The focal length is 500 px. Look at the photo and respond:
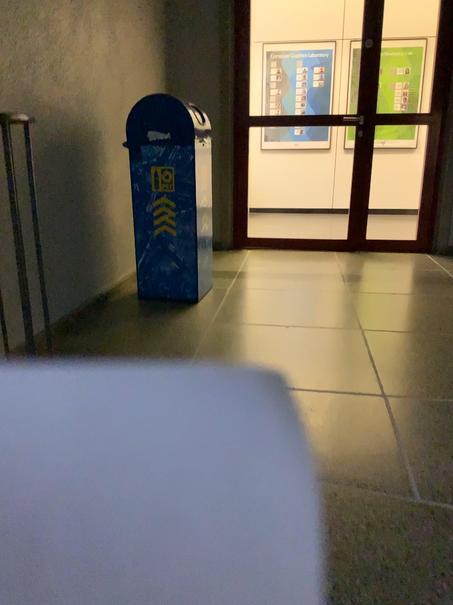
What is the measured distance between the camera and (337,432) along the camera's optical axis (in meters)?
1.57

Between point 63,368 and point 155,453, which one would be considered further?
point 63,368

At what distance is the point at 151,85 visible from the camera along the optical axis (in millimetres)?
3594

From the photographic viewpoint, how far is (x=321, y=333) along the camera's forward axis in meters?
2.37

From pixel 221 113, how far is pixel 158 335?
2490mm

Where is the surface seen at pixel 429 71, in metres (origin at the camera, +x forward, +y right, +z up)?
(3.86, 1.56, 1.72)

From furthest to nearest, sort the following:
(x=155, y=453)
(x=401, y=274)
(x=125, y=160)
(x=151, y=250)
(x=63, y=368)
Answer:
1. (x=401, y=274)
2. (x=125, y=160)
3. (x=151, y=250)
4. (x=63, y=368)
5. (x=155, y=453)

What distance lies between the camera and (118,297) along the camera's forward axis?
9.62 feet

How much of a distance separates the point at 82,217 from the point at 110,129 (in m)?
0.67

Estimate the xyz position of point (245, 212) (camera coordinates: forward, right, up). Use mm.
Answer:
(4340, 171, 716)

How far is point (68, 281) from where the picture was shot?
243cm

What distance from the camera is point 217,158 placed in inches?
167

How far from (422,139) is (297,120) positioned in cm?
100

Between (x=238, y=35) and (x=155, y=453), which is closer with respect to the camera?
(x=155, y=453)

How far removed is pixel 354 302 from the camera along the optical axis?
2828 mm

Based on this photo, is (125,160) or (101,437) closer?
(101,437)

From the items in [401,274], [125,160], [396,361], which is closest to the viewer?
[396,361]

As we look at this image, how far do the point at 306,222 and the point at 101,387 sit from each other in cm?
296

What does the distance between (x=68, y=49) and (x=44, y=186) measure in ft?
2.35

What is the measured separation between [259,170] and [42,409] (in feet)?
10.0

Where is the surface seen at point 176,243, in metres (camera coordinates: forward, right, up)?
(2.77, -0.27, 0.29)

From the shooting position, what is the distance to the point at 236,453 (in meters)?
1.54

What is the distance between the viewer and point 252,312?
2.69 meters
